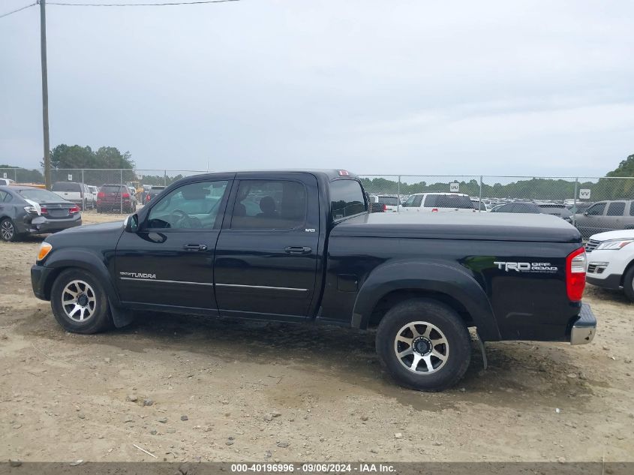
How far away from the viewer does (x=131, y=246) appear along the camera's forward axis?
5.54m

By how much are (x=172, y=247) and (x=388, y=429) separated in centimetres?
274

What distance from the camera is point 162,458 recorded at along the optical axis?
341 cm

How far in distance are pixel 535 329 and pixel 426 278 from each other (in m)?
0.93

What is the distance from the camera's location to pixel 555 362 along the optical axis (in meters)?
5.38

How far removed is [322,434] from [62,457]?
167 centimetres

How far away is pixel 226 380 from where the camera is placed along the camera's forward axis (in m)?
4.73

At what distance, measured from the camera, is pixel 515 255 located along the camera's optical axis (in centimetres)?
425

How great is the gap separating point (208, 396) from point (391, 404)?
1463 millimetres

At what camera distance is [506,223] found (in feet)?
14.8

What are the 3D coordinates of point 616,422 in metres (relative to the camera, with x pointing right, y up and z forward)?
(2.24, -1.38, 4.06)

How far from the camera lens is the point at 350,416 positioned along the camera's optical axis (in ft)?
13.3

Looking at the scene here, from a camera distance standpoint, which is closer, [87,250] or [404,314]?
[404,314]

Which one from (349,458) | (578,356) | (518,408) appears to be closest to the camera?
(349,458)

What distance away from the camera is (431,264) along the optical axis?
4406 millimetres

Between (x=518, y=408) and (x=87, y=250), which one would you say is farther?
(x=87, y=250)

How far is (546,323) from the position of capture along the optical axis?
14.0ft

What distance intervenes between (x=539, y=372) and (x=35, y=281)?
529cm

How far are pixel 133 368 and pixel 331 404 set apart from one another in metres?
1.95

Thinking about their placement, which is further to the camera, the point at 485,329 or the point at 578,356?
the point at 578,356

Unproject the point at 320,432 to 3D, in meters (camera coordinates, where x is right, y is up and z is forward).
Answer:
(0.03, -1.37, 3.80)

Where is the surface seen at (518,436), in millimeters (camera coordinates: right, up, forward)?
(1399, -1383, 3777)

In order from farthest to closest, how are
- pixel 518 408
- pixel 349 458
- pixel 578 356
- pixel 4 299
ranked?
pixel 4 299
pixel 578 356
pixel 518 408
pixel 349 458
